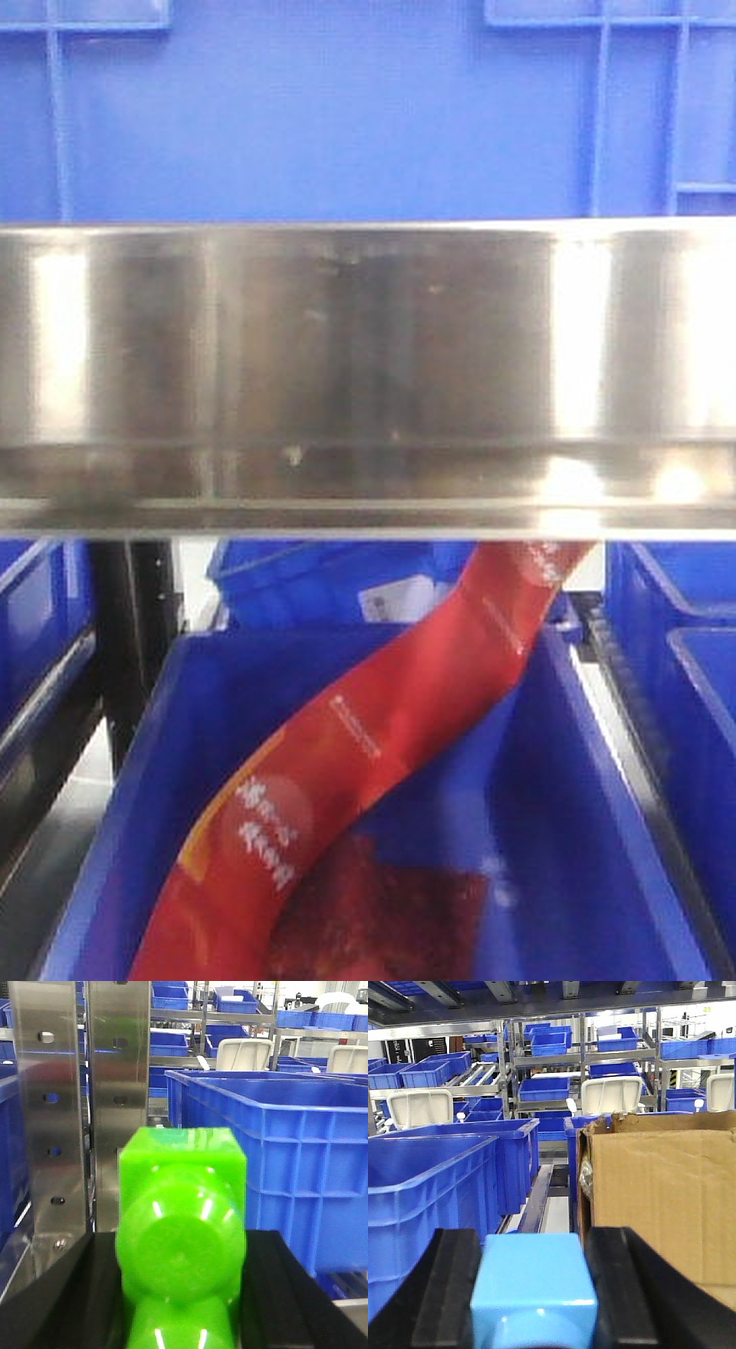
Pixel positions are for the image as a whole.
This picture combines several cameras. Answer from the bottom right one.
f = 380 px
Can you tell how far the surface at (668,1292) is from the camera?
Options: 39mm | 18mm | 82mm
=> 82mm
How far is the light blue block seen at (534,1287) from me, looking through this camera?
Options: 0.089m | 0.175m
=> 0.089m
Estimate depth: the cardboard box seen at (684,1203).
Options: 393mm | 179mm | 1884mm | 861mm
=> 393mm
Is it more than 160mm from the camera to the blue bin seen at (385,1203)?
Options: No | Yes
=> Yes
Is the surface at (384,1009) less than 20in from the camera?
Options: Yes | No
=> No
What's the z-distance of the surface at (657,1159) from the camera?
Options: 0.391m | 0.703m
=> 0.391m
